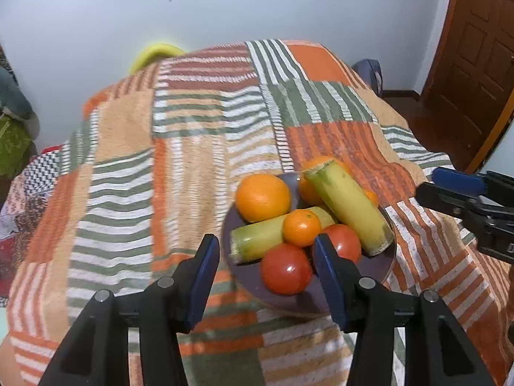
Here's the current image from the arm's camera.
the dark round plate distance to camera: 7 inches
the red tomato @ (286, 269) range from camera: 7 inches
